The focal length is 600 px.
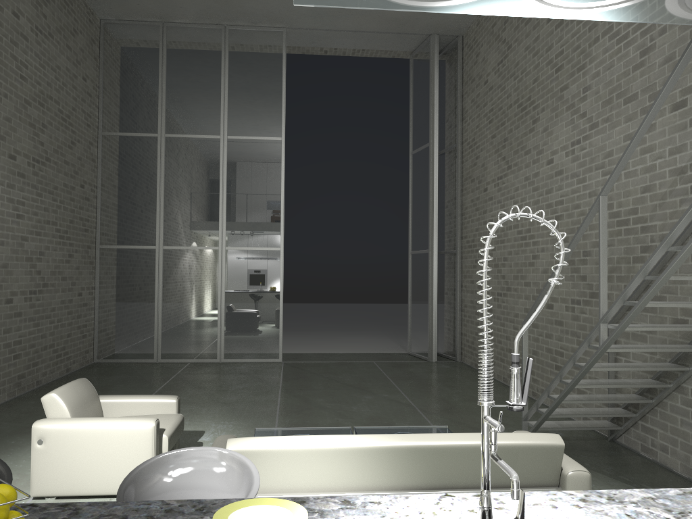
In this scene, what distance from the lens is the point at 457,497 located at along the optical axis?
159cm

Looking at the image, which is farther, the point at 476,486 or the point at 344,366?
the point at 344,366

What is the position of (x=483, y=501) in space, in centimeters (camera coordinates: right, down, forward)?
(29, 51, 128)

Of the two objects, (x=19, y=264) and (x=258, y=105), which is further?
(x=258, y=105)

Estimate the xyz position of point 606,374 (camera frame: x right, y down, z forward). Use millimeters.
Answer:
(2564, 1134, 5899)

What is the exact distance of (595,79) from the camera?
6194 millimetres

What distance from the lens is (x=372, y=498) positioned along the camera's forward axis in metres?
1.57

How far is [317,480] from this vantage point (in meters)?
3.14

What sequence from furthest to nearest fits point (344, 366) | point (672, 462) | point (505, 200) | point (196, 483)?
point (344, 366) → point (505, 200) → point (672, 462) → point (196, 483)

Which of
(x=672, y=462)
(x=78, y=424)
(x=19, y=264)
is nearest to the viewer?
(x=78, y=424)

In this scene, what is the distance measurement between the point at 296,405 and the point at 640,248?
13.5 feet

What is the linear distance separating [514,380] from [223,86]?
10.3 m

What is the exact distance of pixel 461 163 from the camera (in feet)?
36.3

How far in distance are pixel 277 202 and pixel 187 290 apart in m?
2.21

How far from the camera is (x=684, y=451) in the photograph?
4721 mm

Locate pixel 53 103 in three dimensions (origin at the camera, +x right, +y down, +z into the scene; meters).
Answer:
(-4.15, -2.22, 8.49)

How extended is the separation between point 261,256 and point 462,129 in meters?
4.36

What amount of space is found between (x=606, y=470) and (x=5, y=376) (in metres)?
6.62

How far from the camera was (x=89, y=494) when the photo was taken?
162 inches

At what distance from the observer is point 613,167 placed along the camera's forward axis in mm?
5820

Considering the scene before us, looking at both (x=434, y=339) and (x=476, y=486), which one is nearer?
(x=476, y=486)

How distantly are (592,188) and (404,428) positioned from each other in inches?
126

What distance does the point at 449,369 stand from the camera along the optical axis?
32.7 ft
